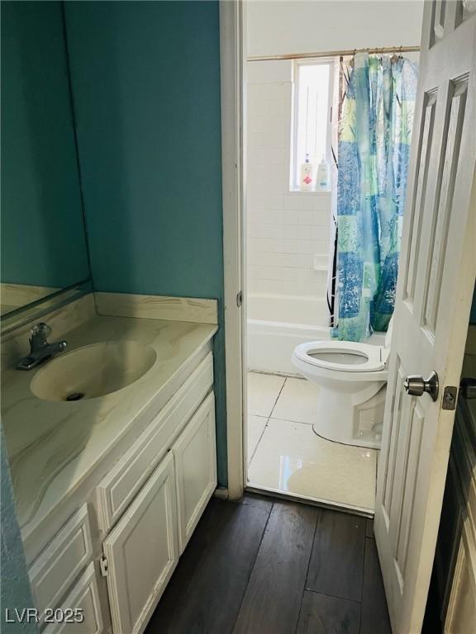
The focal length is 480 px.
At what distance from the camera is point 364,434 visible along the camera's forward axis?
8.27ft

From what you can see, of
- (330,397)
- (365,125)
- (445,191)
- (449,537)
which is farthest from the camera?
(365,125)

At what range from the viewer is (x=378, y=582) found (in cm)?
169

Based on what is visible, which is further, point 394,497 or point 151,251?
point 151,251

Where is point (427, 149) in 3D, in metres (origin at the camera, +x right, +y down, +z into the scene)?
(0.52, -0.46, 1.33)

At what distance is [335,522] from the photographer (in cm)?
197

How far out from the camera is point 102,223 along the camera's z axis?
6.08 ft

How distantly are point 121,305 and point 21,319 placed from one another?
450 mm

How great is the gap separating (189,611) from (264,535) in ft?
1.39

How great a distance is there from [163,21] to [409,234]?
106 cm

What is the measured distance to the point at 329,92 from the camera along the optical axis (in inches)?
134

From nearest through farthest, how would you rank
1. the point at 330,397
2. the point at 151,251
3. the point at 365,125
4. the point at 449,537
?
1. the point at 449,537
2. the point at 151,251
3. the point at 330,397
4. the point at 365,125

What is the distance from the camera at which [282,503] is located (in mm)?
2074

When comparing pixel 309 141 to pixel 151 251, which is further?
pixel 309 141

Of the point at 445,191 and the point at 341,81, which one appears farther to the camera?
the point at 341,81

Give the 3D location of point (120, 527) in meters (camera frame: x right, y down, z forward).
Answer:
(-0.30, 0.53, 1.22)

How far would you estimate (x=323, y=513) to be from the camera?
202cm

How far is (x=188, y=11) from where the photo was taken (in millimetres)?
1553

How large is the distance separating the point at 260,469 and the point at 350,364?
791 millimetres

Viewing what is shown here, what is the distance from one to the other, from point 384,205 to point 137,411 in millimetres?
2441

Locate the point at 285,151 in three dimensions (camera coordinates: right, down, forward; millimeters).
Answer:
(345, -1203, 3506)

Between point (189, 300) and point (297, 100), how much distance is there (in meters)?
2.28

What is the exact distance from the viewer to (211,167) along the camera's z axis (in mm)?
1690
